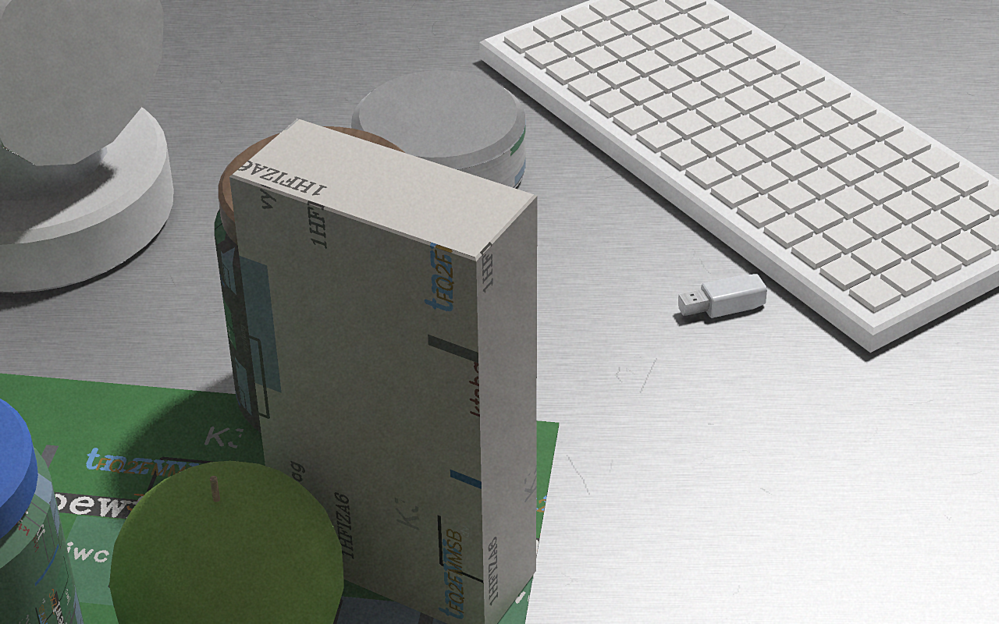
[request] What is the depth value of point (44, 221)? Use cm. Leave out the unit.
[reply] 84.5
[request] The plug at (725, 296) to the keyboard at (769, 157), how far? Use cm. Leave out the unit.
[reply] 10.5
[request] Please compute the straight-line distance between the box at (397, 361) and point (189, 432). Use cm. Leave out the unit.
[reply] 18.6
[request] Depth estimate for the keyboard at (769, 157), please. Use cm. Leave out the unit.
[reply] 91.0
